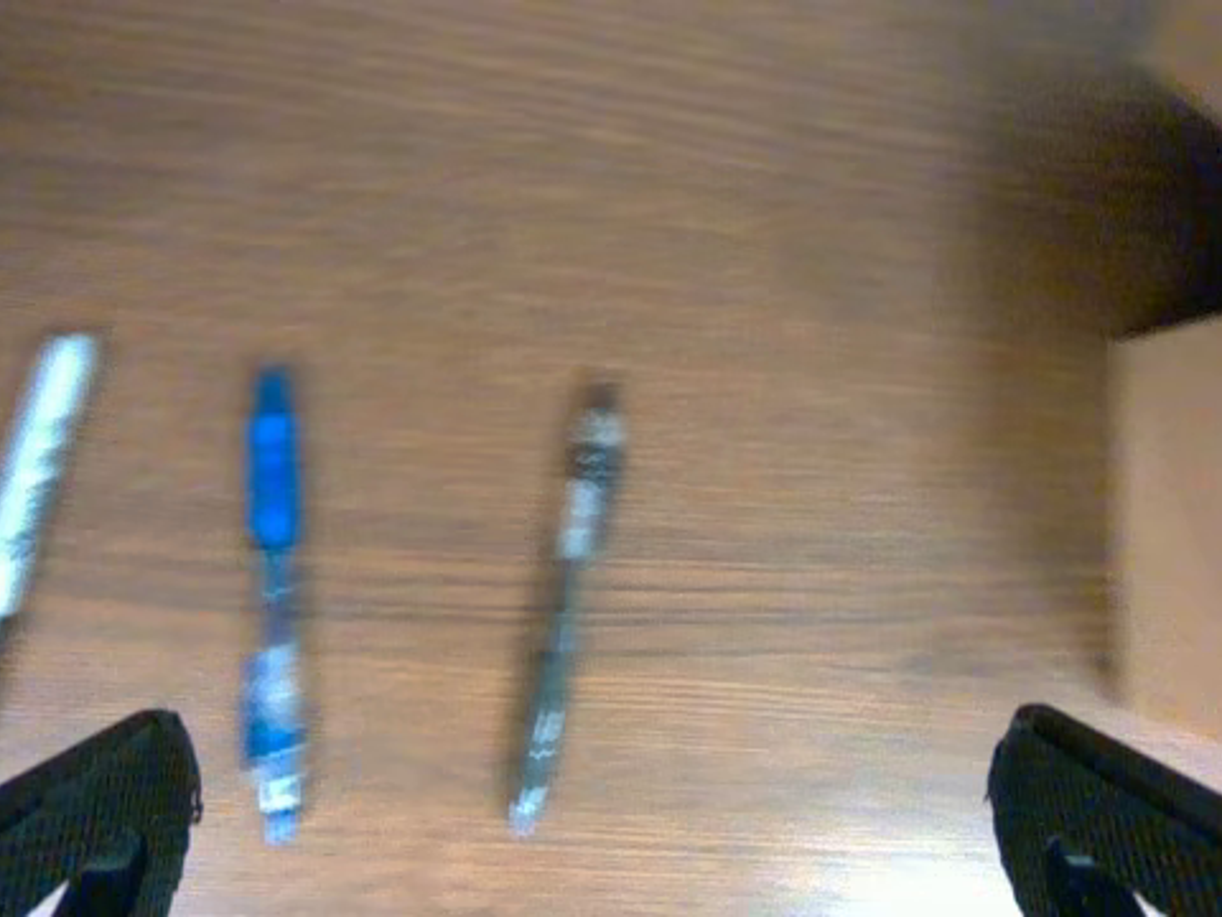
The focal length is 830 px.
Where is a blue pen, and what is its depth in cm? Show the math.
Position in the image: (276, 727)
Opposite edges: (273, 368), (273, 844)
Apparent size = 844 - 368 = 476 px
Physical size ≈ 14.7 cm
Depth = focal length × physical size / apparent size = 830 × 14.7 / 476 = 25.6 cm
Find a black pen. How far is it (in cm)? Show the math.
Position in the image: (596, 434)
Opposite edges: (533, 829), (607, 386)
Apparent size = √((607 - 533)² + (829 - 386)²) = 449 px
Physical size ≈ 14.5 cm
Depth = focal length × physical size / apparent size = 830 × 14.5 / 449 = 26.8 cm
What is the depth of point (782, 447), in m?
0.28
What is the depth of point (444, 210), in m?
0.27
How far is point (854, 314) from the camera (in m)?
0.29
